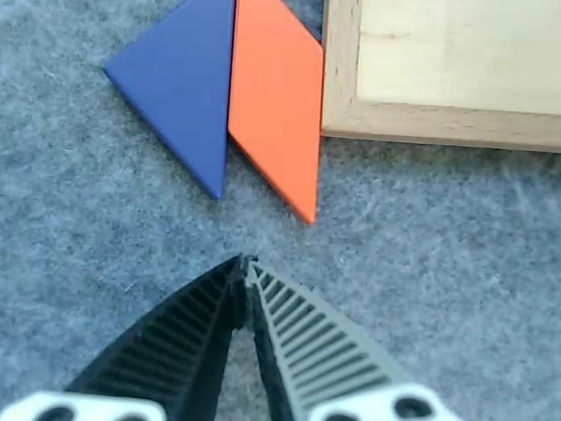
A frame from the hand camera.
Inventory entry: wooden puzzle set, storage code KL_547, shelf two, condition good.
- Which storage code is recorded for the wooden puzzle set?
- The recorded storage code is KL_547.
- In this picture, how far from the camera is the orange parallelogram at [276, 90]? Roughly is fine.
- roughly 121 mm
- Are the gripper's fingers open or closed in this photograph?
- The gripper is closed, as its fingertips are together.
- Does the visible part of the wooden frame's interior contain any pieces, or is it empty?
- The visible part of the wooden frame's interior is empty.
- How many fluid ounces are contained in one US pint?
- One US pint contains 16 US fluid ounces.
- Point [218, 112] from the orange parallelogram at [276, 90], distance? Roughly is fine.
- roughly 17 mm
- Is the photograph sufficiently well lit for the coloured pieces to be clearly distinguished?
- Yes, the lighting is bright enough for the coloured pieces to be clearly distinguished.
